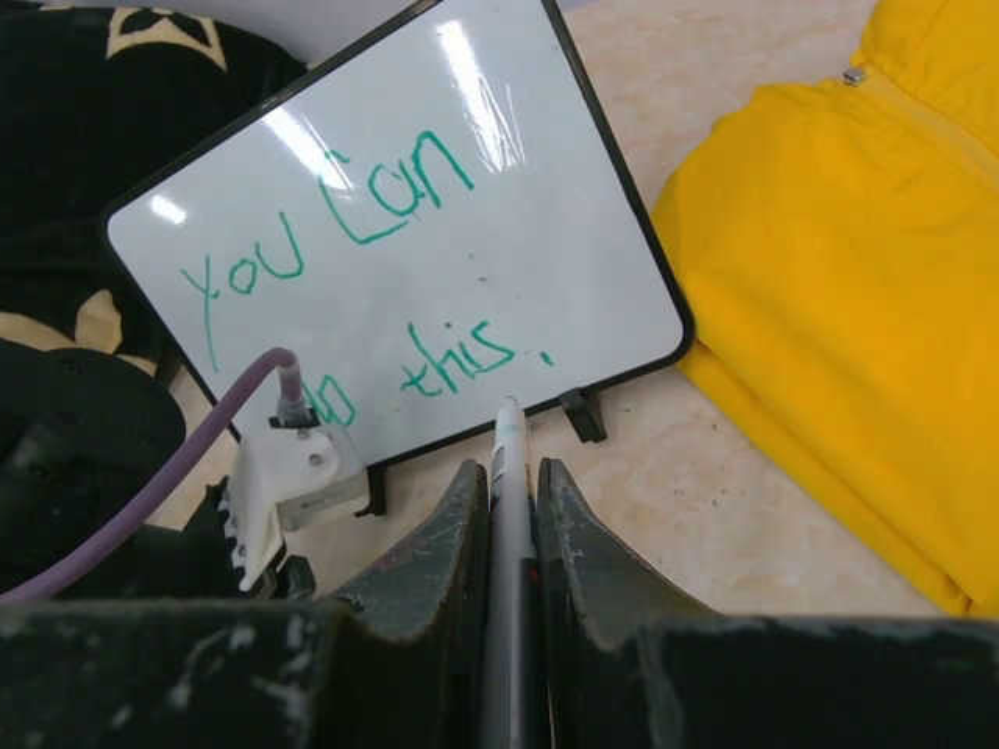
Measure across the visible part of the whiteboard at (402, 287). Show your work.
True size ≈ 21.0 cm
Edges: (309, 73), (466, 433)
Apparent size = √((466 - 309)² + (433 - 73)²) = 393 px
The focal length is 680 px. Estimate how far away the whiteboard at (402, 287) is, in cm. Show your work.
Depth = focal length · true size / apparent size = 680 · 21.0 / 393 = 36.3 cm
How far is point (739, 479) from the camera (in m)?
0.35
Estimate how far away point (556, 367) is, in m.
0.37
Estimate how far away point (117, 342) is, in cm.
58.1
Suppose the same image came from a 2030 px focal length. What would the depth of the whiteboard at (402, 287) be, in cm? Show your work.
Depth = focal length · true size / apparent size = 2030 · 21.0 / 393 = 108.5 cm
